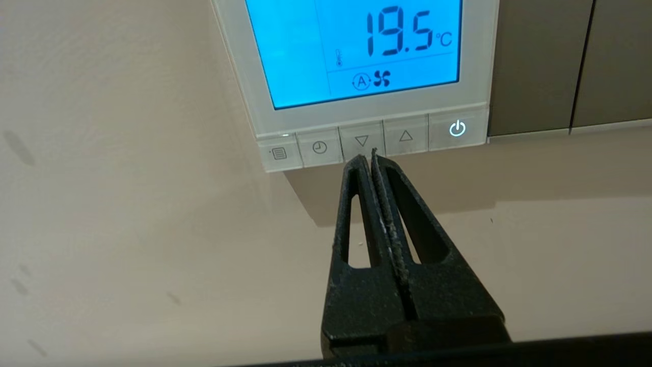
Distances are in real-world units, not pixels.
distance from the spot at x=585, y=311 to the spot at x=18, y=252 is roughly 32.1 centimeters
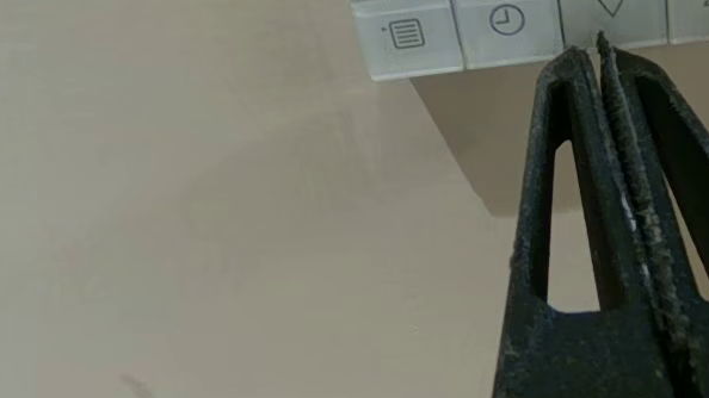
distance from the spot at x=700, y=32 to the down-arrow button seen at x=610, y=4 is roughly 1.4 centimeters
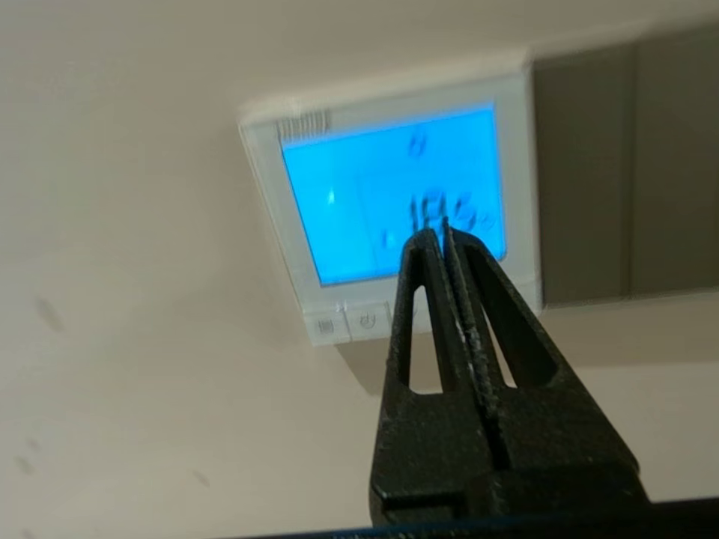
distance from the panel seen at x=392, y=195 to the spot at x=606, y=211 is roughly 6.6 centimeters
